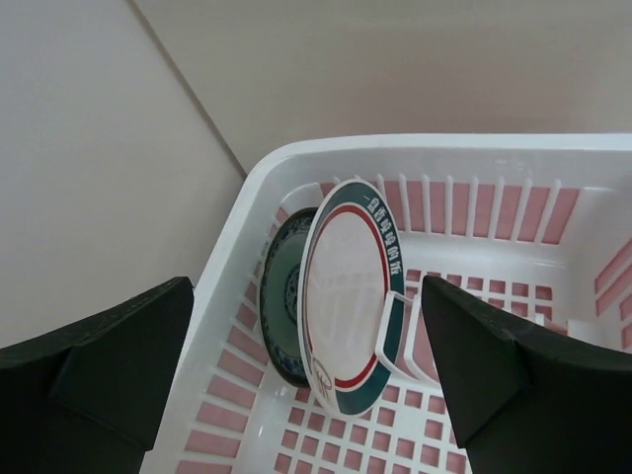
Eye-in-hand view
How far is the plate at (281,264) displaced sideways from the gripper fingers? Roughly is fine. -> left by 0.02 meters
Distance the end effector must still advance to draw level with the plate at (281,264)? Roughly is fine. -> roughly 0.10 meters
